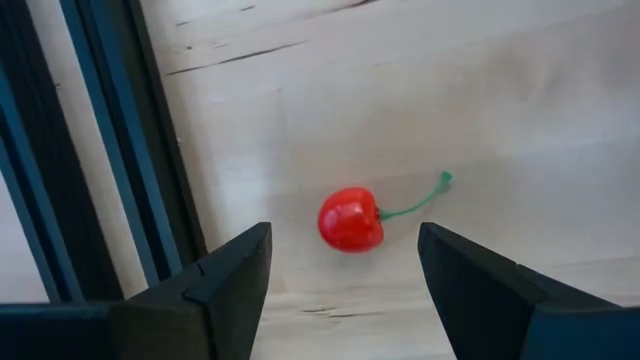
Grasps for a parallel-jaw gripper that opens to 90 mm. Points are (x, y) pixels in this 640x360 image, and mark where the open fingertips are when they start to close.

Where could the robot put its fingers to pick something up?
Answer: [[296, 203], [411, 233]]

